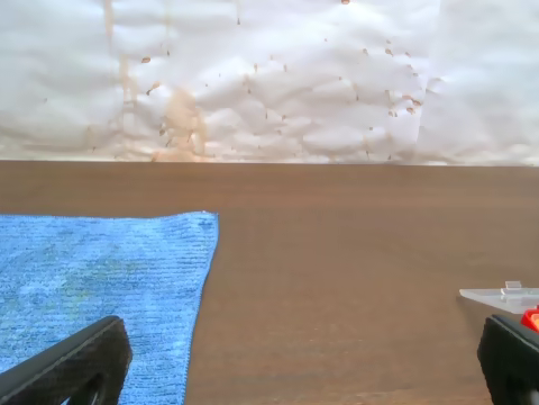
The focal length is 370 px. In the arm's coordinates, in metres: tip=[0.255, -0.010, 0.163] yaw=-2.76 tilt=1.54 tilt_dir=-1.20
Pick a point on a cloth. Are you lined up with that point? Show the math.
Cloth: at (45, 273)
Where the gripper would land if it went straight down: below the image
Error right in the image ≈ -0.241 m
Error up in the image ≈ 0.188 m
Image right, in the arm's axes = (cos(yaw), sin(yaw)) = (cos(-2.76), sin(-2.76)) = (-0.928, -0.372)
Image up, in the arm's axes = (-sin(yaw), cos(yaw)) = (0.372, -0.928)
Move = error right · image right + error up · image up = -0.241 · (-0.928, -0.372) + 0.188 · (0.372, -0.928) = (0.294, -0.085) m
Target = tip + move = (0.255, -0.010) + (0.294, -0.085) = (0.549, -0.095) m
Distance to move = √(0.294² + (-0.085)²) = 0.306 m
Lined up (within 0.02 m)? 0.306 ≥ 0.02, so no
